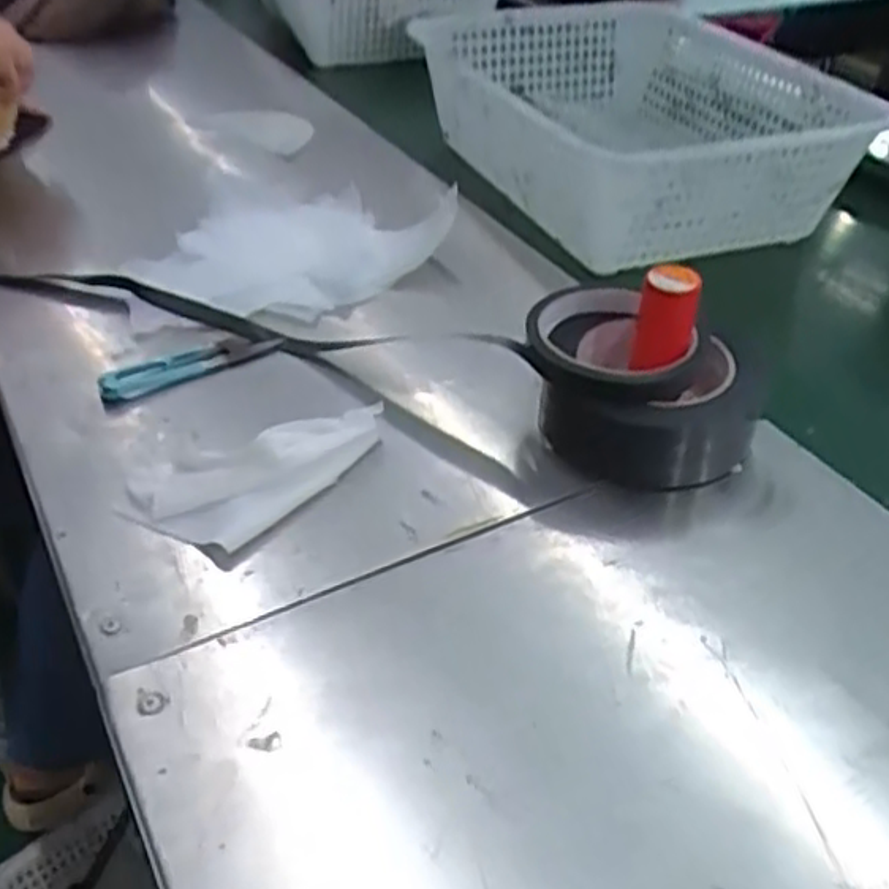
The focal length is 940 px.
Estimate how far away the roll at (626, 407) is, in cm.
53.9
